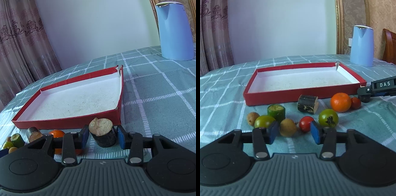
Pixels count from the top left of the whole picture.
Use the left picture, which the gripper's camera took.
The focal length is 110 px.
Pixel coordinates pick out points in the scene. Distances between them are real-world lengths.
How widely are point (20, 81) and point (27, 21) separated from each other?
758 millimetres

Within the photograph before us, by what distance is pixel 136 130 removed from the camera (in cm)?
16.2

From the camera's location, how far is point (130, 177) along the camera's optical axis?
43mm

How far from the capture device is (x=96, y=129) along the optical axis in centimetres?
12.9

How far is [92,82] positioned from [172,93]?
239 millimetres

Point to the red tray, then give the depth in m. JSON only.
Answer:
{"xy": [68, 122], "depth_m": 0.199}

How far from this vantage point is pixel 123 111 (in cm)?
21.1

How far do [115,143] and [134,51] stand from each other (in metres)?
0.551

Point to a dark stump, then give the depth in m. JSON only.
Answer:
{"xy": [103, 133], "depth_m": 0.123}

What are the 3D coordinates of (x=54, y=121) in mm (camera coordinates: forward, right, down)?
(204, -85, 45)

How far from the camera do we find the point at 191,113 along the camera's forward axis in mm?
143

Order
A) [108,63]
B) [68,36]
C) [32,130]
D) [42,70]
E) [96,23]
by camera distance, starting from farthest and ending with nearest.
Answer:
[42,70]
[68,36]
[96,23]
[108,63]
[32,130]

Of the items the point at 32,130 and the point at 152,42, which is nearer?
the point at 32,130

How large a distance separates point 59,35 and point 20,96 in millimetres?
924

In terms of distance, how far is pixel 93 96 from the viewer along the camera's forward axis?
29.4cm

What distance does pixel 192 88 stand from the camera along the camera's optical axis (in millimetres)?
186

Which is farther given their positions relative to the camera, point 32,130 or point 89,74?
point 89,74

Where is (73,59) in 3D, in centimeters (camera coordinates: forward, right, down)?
(130.6, -31.0, -47.7)

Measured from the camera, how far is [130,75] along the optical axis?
0.325 meters
